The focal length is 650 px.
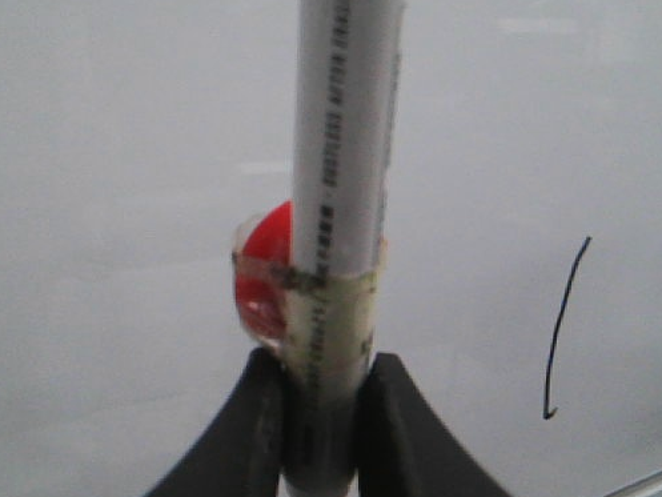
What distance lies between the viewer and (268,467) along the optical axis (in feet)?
0.27

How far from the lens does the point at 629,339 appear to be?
38.2cm

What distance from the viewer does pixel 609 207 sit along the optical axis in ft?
1.16

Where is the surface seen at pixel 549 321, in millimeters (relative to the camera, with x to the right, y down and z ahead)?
(113, 38, 346)

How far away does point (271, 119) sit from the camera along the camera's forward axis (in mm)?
246

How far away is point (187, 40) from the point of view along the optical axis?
0.22m

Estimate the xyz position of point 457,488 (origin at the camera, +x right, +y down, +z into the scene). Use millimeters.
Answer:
(14, 27, 76)

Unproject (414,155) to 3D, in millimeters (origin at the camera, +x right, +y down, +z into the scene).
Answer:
(36, -41, 283)

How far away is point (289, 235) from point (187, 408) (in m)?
0.17

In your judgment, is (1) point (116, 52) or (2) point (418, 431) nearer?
(2) point (418, 431)

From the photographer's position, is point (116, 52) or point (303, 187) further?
point (116, 52)

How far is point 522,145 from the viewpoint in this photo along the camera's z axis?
31.3 centimetres

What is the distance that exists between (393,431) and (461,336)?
23.7 centimetres

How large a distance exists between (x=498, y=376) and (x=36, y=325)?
21.9 centimetres

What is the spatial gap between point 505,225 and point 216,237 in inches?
5.76

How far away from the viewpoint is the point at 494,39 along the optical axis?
0.29 m

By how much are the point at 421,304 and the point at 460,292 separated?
0.074 ft

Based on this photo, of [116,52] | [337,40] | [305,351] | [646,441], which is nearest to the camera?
[337,40]

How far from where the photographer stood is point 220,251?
24.8 centimetres

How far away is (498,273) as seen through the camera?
321mm

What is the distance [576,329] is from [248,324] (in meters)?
0.29

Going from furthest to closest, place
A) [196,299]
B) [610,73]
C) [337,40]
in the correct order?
[610,73] → [196,299] → [337,40]

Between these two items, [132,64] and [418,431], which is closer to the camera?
[418,431]
